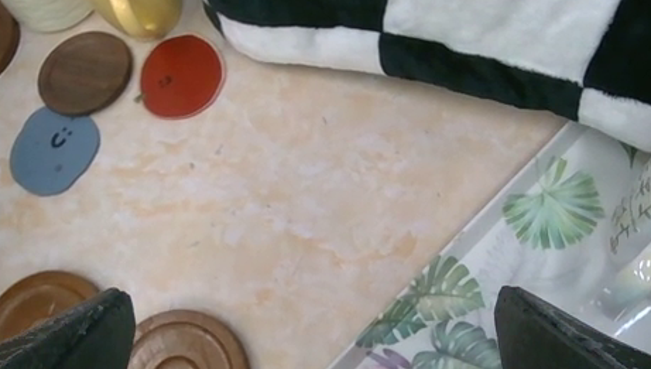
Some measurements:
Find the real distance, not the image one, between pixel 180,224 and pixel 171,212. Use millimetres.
13

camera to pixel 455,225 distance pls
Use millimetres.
452

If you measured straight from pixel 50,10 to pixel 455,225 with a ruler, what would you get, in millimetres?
415

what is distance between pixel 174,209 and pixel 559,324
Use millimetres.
417

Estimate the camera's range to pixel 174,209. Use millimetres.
496

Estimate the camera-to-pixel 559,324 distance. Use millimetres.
114

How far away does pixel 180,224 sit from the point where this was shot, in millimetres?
490

